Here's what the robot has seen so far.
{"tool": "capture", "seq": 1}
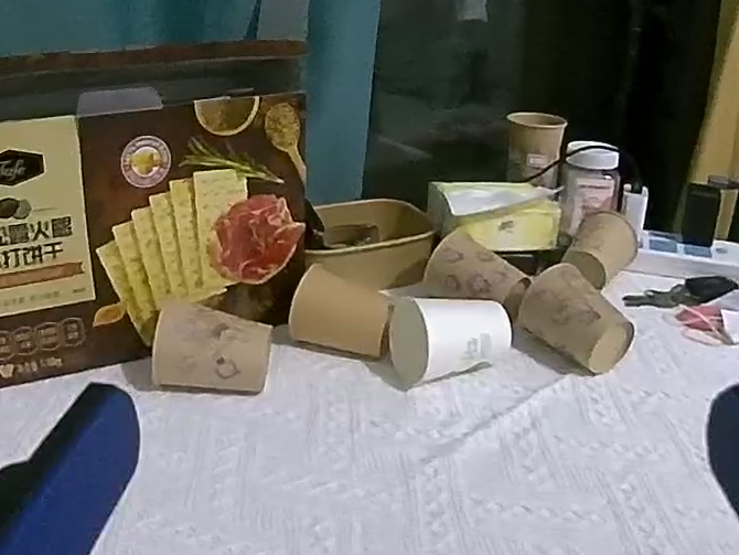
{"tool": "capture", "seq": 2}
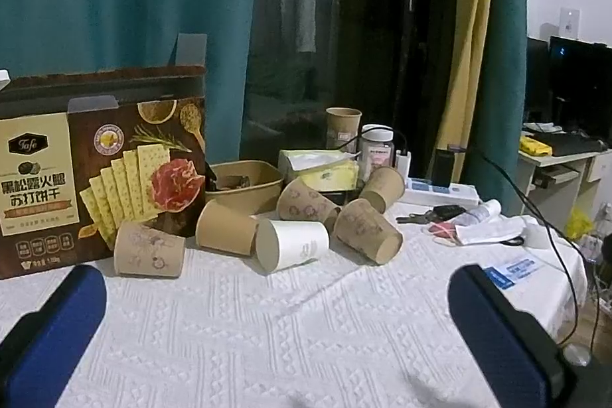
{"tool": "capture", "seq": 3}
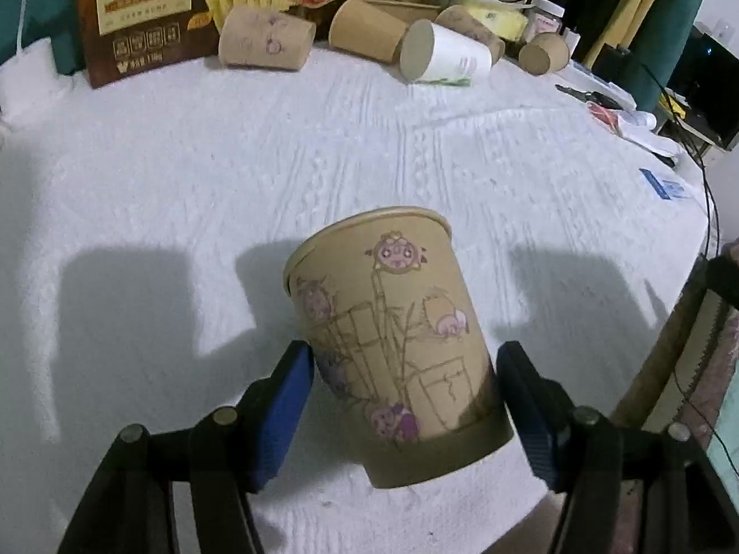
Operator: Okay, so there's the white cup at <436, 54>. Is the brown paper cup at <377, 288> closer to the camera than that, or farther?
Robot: closer
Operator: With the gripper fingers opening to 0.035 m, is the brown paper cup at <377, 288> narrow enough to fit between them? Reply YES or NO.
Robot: NO.
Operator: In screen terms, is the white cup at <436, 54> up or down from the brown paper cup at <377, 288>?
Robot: up
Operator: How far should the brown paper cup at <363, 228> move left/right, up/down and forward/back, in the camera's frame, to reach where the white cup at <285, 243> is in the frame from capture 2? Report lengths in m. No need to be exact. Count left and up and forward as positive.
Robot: (+0.11, -0.01, -0.05)
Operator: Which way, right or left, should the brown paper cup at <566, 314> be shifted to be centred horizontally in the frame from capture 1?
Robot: left
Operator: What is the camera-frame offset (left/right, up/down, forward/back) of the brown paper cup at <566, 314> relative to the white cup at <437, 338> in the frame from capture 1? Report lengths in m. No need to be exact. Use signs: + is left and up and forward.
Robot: (-0.11, +0.01, +0.05)
